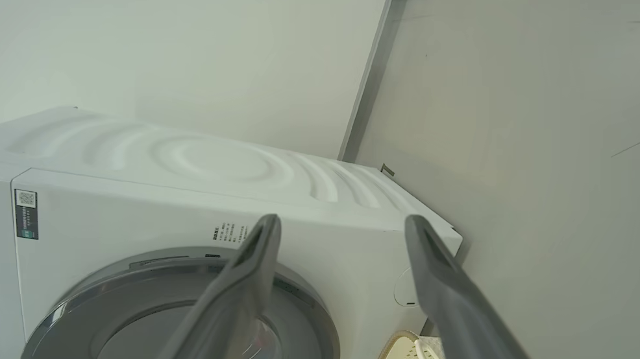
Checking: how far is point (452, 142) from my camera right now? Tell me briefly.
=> From the lens, point (452, 142) is about 28.3 inches away.
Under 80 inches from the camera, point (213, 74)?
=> yes
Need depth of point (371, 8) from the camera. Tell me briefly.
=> The z-distance from the camera to point (371, 8) is 38.8 inches.
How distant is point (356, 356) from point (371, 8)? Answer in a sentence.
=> Taking depth into account, point (371, 8) and point (356, 356) are 36.8 inches apart.
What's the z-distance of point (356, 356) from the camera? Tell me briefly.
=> By my estimate, point (356, 356) is 21.5 inches from the camera.
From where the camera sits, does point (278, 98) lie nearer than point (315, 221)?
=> no
